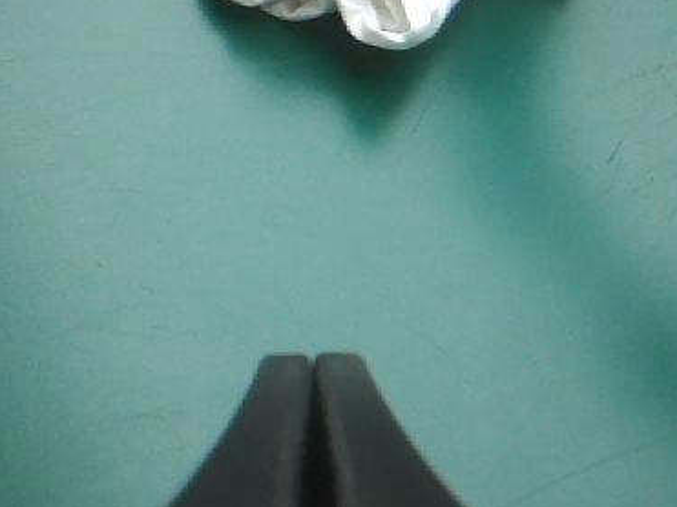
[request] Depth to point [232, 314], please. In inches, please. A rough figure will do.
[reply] about 17 in
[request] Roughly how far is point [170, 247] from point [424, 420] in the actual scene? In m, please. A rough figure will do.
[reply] about 0.15 m
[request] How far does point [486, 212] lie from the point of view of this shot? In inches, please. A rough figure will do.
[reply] about 19 in
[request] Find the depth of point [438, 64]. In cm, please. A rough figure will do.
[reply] about 52 cm
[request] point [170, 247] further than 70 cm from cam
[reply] nope
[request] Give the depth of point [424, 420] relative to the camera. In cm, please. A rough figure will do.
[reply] about 43 cm
